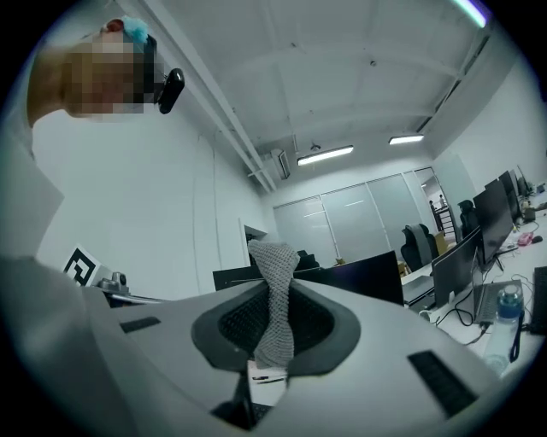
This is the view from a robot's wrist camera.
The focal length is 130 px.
From this vantage point, how far off is pixel 361,178? Measure in metres. Answer: 2.81
Where along the depth axis is pixel 376,125, counting from the camera? Measure in metres. Answer: 2.47
Give me the direct distance from pixel 361,178 to pixel 220,205. Measure in metres. Answer: 3.20
